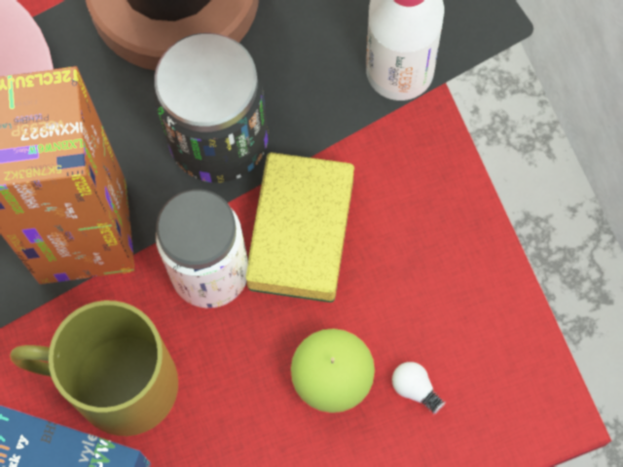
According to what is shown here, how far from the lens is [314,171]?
1023 mm

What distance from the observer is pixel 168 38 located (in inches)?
41.63

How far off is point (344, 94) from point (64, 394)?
0.34m

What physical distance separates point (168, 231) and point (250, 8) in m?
0.24

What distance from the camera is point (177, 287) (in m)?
1.00

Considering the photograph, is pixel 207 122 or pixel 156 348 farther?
pixel 156 348

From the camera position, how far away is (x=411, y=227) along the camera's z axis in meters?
1.04

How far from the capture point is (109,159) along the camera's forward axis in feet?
3.17

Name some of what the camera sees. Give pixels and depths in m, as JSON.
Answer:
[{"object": "bulb", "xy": [416, 385], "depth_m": 0.980}, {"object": "jar", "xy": [211, 107], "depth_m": 0.951}]

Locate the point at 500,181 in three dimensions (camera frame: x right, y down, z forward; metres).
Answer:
(0.262, -0.072, 1.852)

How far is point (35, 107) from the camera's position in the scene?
84.7 cm

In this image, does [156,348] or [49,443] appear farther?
[156,348]

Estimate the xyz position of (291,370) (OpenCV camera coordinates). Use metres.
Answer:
(-0.015, 0.100, 0.976)

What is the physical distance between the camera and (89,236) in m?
0.94

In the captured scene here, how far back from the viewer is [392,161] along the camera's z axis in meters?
1.06

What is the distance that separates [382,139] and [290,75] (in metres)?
0.09

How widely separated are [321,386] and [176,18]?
320mm
